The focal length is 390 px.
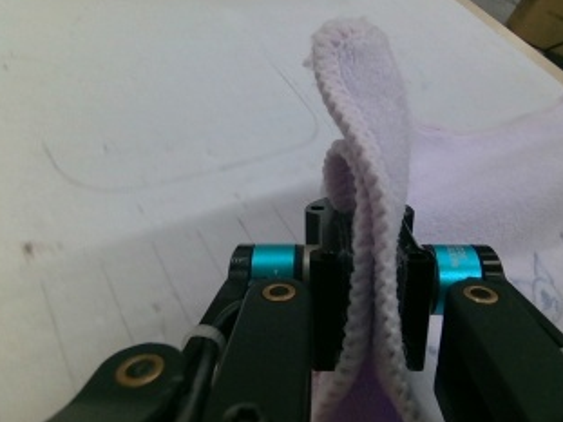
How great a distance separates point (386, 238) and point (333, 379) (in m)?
0.032

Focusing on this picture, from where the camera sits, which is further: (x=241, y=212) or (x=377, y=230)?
(x=241, y=212)

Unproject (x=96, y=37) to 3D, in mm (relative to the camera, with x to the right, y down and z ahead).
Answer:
(-109, -103, 242)

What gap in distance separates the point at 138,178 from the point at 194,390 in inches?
5.83

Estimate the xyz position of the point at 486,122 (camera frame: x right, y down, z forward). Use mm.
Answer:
(165, -72, 303)

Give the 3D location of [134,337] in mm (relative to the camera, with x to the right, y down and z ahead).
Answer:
(-51, 45, 143)

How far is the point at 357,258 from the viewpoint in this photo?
0.084 m

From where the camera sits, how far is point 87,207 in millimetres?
171

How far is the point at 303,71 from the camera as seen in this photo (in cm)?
27.8

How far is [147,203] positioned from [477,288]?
5.73 inches

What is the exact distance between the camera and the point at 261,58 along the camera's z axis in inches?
10.80

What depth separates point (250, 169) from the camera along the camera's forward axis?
20.7 centimetres

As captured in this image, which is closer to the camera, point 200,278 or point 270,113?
point 200,278

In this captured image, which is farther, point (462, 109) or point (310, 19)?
point (310, 19)

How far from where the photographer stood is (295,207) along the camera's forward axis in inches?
7.81

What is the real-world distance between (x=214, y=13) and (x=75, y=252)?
0.215 m

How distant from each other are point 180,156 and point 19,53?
0.105 m

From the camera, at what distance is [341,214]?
96 mm

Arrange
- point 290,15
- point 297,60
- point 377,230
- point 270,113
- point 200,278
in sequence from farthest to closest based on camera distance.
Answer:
point 290,15 → point 297,60 → point 270,113 → point 200,278 → point 377,230

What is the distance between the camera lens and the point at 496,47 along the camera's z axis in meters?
0.413

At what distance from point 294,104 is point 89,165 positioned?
0.125m

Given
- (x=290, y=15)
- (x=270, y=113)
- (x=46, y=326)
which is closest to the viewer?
(x=46, y=326)

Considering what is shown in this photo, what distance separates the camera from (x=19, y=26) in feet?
0.758
